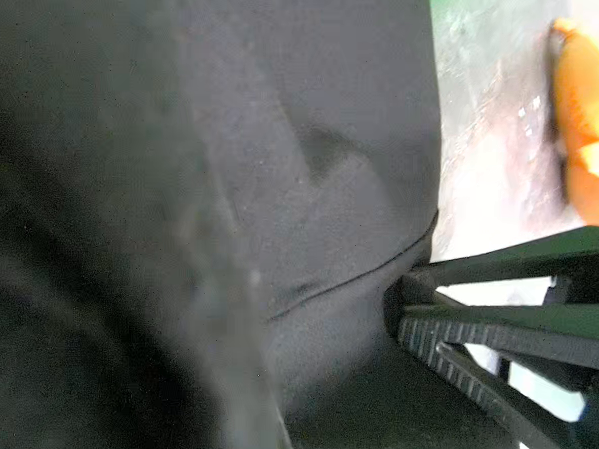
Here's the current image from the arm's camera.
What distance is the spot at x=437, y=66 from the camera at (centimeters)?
20.8
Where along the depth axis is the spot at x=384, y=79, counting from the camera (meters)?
0.139
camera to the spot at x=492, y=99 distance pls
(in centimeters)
27.4
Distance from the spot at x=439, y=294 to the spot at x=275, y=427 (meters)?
0.090
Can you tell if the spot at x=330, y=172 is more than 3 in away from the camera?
yes
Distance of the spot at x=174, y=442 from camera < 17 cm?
yes
